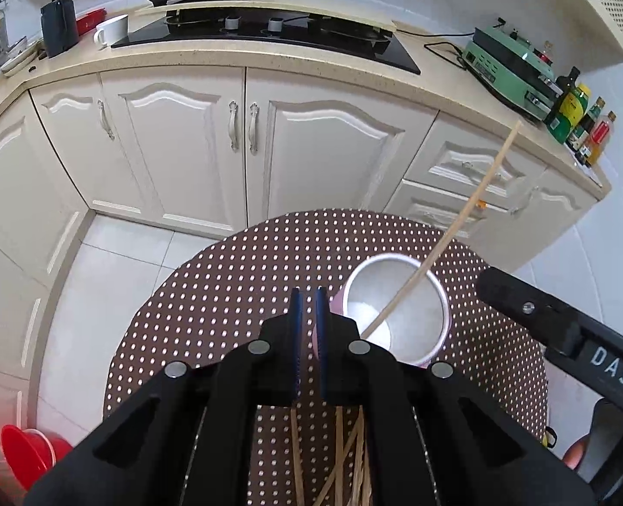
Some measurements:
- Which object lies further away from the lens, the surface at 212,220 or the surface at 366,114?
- The surface at 212,220, it's more distant.
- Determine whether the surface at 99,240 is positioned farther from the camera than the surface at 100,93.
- Yep.
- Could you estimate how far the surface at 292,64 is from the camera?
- About 15.4 inches from the camera.
